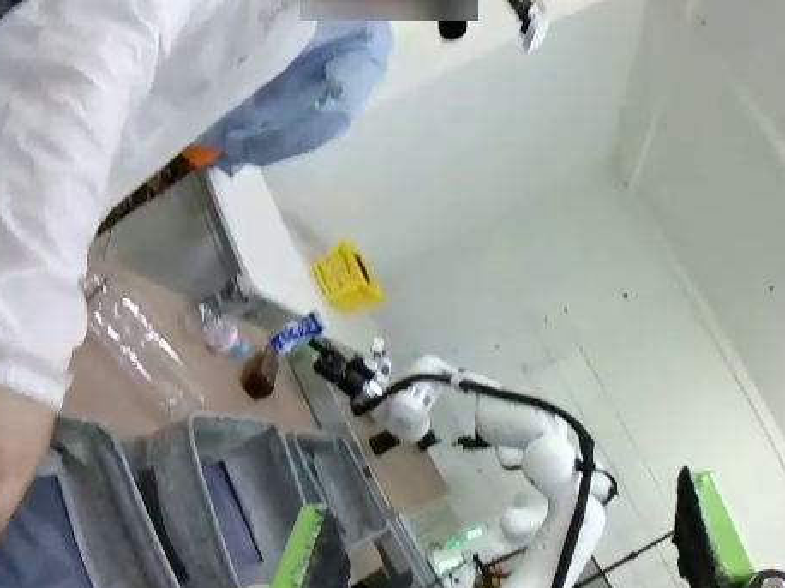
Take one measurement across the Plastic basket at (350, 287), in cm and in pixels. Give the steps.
Actual size ≈ 27.3 cm
Edge pixels: (327, 252), (363, 307)
Size in pixels = sqrt((363 - 327)^2 + (307 - 252)^2) = 66 px
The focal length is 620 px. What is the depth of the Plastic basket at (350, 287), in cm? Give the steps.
Depth = focal length * actual size / size in pixels = 620 * 27.3 / 66 = 256.5 cm
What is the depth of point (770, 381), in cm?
331.2
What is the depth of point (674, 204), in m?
3.368
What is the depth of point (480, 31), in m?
2.252
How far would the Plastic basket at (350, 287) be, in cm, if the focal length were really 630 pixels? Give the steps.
Depth = focal length * actual size / size in pixels = 630 * 27.3 / 66 = 260.6 cm
